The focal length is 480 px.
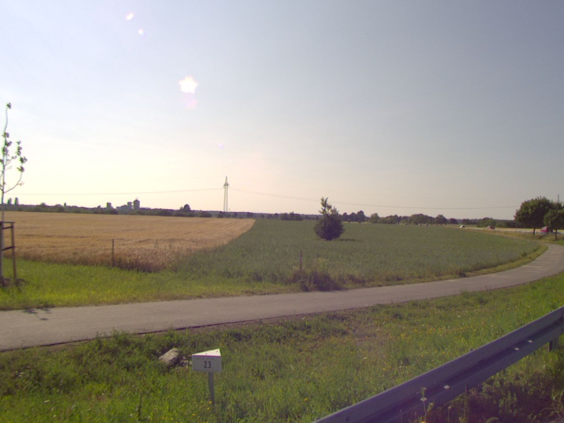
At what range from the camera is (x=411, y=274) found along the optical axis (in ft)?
75.4

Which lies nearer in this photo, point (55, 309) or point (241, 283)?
point (55, 309)

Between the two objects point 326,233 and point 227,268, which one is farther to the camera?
point 326,233

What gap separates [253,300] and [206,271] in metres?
6.15

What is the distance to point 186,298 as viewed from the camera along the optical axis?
486 inches

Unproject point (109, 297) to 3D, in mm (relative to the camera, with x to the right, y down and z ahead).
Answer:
(-4211, 2028, 11638)

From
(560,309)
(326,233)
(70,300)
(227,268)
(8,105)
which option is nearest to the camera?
(560,309)

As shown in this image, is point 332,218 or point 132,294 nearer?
point 132,294

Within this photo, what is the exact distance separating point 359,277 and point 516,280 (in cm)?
936

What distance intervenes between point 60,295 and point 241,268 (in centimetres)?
822

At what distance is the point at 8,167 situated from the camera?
14231 mm

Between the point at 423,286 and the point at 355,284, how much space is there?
312cm

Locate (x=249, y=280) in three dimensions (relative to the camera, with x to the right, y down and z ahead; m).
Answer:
(-1.12, 2.31, 16.59)

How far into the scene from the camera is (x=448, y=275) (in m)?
25.5

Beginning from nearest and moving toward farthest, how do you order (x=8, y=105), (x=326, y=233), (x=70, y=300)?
1. (x=70, y=300)
2. (x=8, y=105)
3. (x=326, y=233)

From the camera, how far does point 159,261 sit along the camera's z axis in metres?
19.4

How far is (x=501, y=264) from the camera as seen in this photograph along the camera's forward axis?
35.2 metres

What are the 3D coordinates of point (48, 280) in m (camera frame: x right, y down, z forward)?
(-7.01, 2.00, 14.35)

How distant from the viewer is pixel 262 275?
58.9 ft

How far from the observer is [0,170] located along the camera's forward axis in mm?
14054

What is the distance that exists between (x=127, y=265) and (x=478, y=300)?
12.9 m

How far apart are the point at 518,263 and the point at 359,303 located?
28819mm

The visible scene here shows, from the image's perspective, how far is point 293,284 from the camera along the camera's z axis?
16.5m
